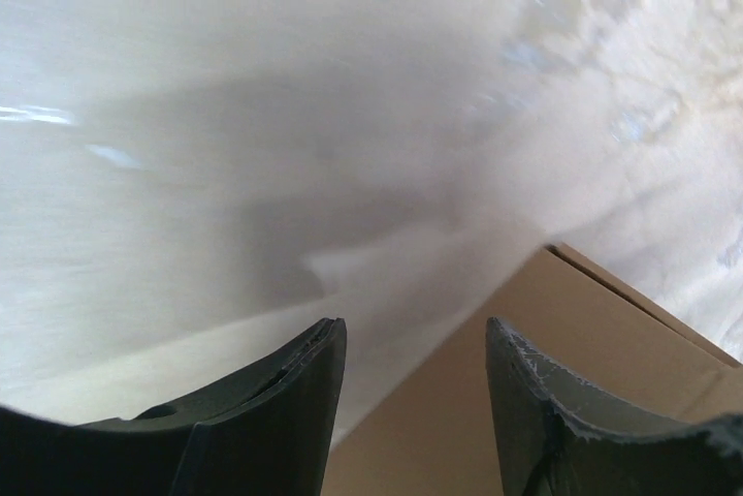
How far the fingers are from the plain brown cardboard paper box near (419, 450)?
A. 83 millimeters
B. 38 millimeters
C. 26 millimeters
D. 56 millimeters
D
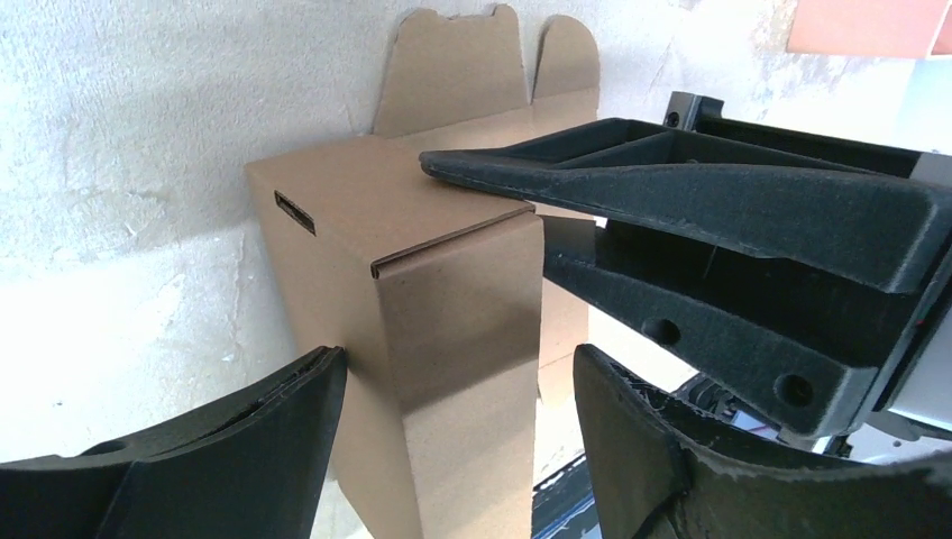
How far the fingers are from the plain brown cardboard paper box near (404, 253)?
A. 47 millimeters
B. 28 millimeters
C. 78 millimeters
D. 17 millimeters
A
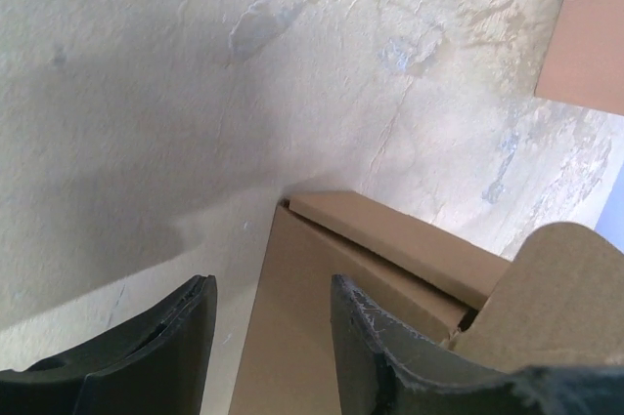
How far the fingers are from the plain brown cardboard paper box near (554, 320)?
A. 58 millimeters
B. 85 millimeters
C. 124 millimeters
B
